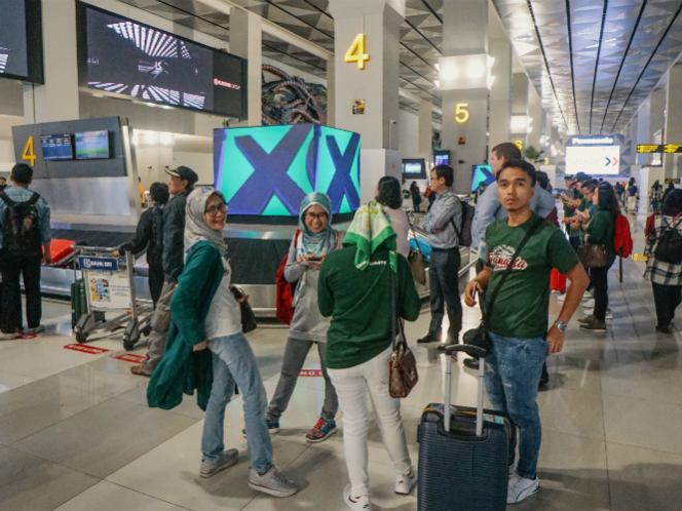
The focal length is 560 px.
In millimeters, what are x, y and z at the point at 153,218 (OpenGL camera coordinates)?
(-1716, 343, -5089)

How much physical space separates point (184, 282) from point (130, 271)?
3.11 meters

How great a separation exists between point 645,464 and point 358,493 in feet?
5.82

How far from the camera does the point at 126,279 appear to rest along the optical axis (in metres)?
5.66

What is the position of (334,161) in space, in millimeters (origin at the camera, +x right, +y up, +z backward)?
(-105, 1421, -8460)

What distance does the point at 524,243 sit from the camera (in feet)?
8.55

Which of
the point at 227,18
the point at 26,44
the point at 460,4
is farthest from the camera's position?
the point at 227,18

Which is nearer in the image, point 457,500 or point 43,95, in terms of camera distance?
point 457,500

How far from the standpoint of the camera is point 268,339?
5984 mm

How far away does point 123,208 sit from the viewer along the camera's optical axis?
9.59 metres

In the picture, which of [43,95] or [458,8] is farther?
[458,8]

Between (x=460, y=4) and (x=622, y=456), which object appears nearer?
(x=622, y=456)

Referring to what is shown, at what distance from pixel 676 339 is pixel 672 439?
2823mm

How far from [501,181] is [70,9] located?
12414 mm

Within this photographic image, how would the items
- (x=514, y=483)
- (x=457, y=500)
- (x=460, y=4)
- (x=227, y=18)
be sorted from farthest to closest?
(x=227, y=18) > (x=460, y=4) > (x=514, y=483) > (x=457, y=500)

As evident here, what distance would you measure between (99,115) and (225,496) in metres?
18.3

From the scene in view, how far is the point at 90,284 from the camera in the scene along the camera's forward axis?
5.78 m

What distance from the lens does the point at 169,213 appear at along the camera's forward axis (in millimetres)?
4707

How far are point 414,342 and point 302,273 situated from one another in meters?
2.93

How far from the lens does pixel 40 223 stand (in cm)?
585

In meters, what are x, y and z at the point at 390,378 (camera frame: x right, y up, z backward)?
(0.22, -0.55, -2.49)

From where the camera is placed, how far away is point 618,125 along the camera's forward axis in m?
60.3

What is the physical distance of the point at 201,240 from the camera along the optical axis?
2801 millimetres
